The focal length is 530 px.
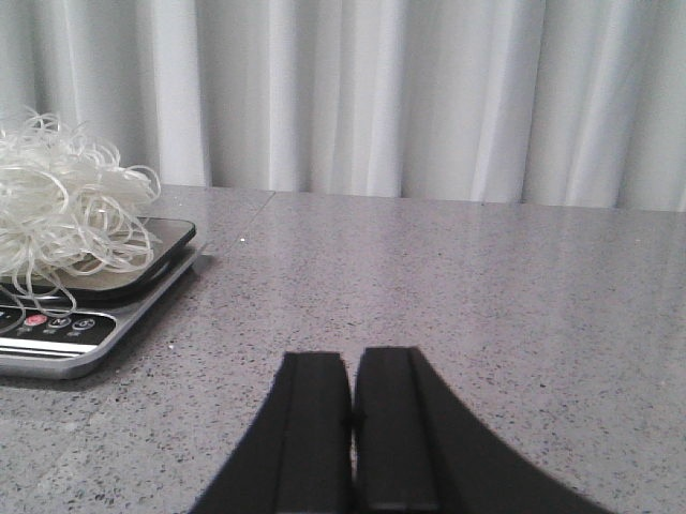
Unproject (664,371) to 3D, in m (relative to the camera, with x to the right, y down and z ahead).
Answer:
(0.208, 0.081, 0.341)

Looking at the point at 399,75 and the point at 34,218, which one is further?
the point at 399,75

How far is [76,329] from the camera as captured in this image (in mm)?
314

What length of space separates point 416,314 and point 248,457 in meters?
0.336

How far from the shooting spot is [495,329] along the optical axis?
1.261 ft

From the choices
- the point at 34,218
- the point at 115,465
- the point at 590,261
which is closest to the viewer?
the point at 115,465

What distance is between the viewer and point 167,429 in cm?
26.8

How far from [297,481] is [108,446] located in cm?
22.5

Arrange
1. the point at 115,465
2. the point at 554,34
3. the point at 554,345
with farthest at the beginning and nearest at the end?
the point at 554,34
the point at 554,345
the point at 115,465

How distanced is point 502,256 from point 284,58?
37.8cm

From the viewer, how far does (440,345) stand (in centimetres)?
35.8

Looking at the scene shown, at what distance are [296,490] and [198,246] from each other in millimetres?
404

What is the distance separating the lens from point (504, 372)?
1.088 ft

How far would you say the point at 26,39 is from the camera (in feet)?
2.341

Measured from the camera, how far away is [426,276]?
46.9 centimetres

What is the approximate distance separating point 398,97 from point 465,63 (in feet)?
0.313

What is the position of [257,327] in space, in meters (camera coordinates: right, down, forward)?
(-0.057, 0.058, 0.370)

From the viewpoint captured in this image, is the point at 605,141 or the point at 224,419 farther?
the point at 605,141

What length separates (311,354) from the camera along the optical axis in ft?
0.339

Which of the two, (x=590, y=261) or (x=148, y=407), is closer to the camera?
(x=148, y=407)

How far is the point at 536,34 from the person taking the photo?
0.664 m

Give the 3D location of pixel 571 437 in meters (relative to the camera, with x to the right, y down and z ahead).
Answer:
(0.120, 0.100, 0.276)

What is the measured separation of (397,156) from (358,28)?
0.172 m
